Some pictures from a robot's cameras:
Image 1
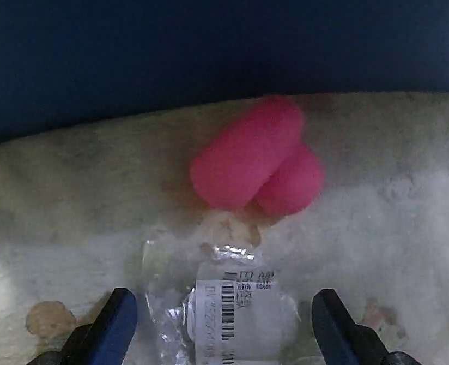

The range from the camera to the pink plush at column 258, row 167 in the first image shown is 10.5 cm.
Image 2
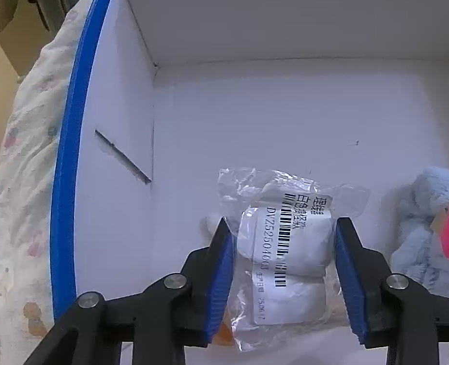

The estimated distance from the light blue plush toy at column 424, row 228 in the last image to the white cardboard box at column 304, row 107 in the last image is 13.5 cm.
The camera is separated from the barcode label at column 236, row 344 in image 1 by 11.2 cm.
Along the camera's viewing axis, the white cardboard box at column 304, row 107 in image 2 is 23.4 cm out.
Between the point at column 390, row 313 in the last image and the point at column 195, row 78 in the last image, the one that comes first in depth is the point at column 390, row 313 in the last image.
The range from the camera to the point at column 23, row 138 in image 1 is 12.0 cm.
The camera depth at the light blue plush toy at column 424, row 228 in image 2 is 16.5 cm.
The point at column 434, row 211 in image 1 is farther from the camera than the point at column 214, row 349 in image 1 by 3.6 cm.
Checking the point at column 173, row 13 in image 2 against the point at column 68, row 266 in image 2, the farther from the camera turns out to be the point at column 173, row 13 in image 2.
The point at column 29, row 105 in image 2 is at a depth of 26.3 cm.
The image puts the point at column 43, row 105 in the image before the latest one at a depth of 9.8 cm.
